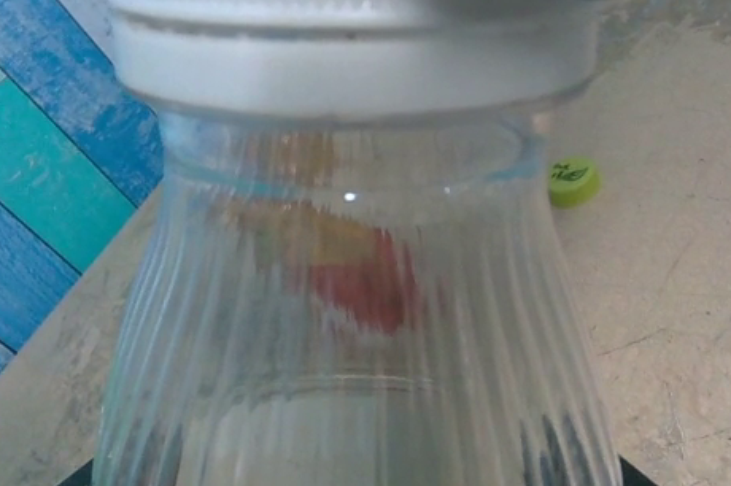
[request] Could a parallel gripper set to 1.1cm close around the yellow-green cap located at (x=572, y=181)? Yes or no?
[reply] No
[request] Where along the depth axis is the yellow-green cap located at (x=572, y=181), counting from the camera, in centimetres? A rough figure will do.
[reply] The camera is 34cm from the yellow-green cap located at (x=572, y=181).
